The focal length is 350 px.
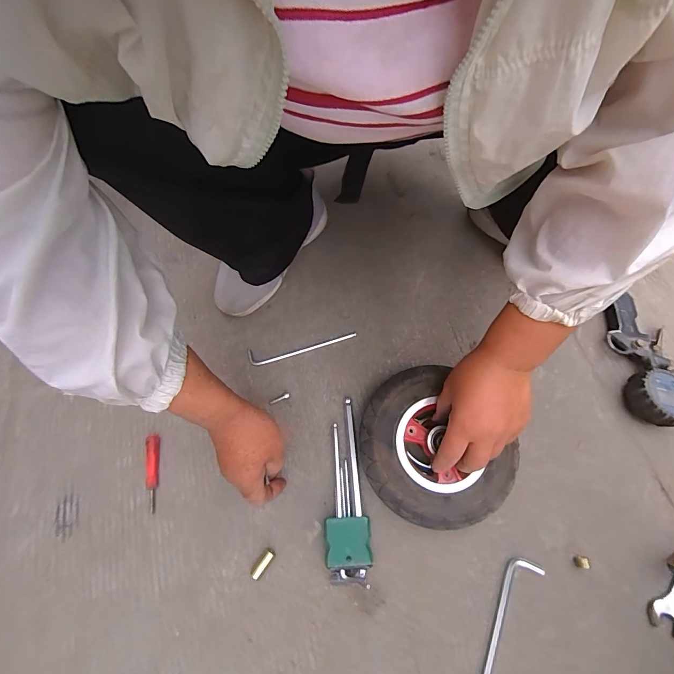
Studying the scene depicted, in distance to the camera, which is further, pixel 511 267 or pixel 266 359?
pixel 266 359

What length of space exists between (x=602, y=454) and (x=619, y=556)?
112 millimetres

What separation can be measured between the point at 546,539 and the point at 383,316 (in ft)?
1.12

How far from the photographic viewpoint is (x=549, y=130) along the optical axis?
19.2 cm

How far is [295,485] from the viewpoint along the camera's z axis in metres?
0.44

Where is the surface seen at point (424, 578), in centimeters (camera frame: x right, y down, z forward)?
(9.8, 27.1, 39.2)

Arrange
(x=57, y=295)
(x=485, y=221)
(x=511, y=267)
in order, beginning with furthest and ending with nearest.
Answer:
(x=485, y=221) > (x=511, y=267) > (x=57, y=295)

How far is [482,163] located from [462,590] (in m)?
0.43

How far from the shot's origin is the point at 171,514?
43.1cm

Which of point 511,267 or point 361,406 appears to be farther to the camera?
point 361,406

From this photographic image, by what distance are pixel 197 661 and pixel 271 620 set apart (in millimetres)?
86

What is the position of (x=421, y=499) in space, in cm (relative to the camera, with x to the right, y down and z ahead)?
(9.3, 17.8, 38.4)

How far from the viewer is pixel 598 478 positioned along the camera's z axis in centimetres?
43.1

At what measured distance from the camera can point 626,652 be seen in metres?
0.37

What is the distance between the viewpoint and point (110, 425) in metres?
0.48

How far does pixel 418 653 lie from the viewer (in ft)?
1.21

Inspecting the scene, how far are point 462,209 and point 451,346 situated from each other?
0.26 metres

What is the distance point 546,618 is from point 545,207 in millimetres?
429

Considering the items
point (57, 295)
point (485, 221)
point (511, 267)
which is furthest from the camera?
point (485, 221)

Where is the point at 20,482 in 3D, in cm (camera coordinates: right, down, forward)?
(-40.4, 18.7, 45.4)

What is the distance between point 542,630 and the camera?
14.85 inches

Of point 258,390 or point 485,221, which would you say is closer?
point 258,390

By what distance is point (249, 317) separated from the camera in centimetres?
54.3
